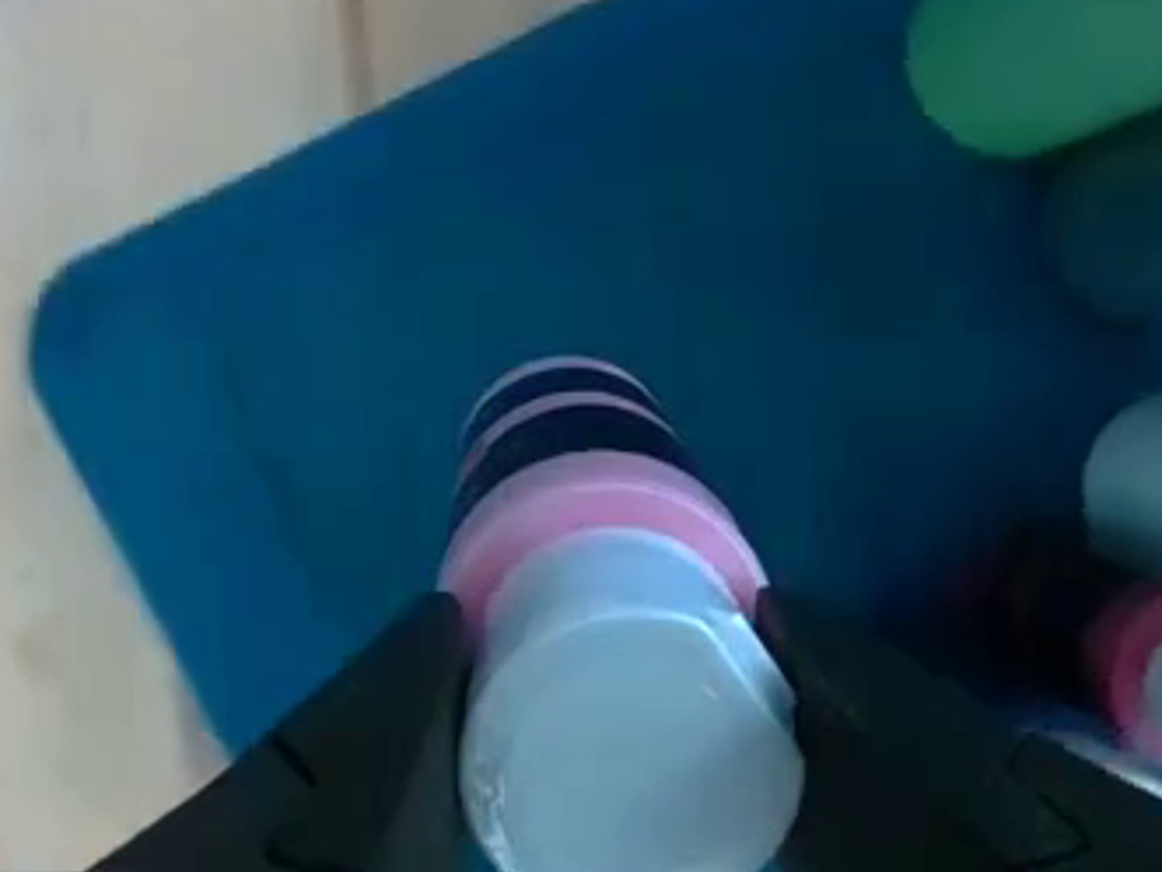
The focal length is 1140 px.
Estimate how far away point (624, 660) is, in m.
0.08
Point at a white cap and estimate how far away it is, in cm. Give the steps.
Pixel: (628, 744)
Endpoints: (467, 726), (789, 726)
Apparent span = 789 - 467 = 322 px
Physical span ≈ 2.4 cm
Depth = focal length · physical span / apparent span = 1140 · 2.4 / 322 = 8.5 cm
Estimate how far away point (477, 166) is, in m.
0.25
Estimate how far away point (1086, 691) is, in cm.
20.2
